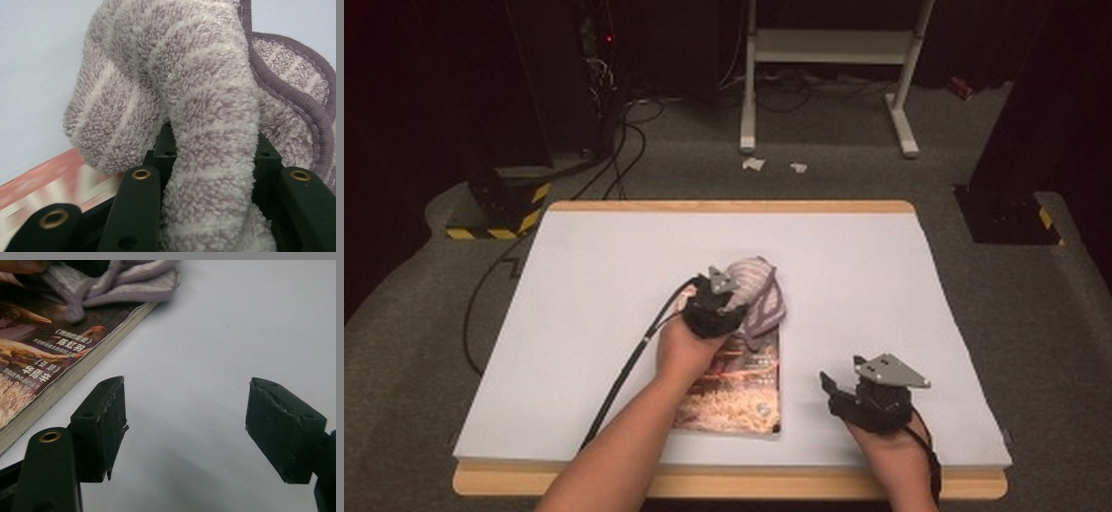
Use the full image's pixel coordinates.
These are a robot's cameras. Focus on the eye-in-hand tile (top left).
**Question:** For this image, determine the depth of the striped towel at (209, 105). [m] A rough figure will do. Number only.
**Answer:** 0.06

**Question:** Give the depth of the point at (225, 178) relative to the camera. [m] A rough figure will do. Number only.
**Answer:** 0.06

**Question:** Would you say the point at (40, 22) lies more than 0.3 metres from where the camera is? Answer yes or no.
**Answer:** no

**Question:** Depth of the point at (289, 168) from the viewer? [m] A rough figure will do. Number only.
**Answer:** 0.07

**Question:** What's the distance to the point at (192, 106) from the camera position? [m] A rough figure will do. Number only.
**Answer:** 0.06

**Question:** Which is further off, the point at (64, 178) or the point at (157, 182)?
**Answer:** point at (64, 178)

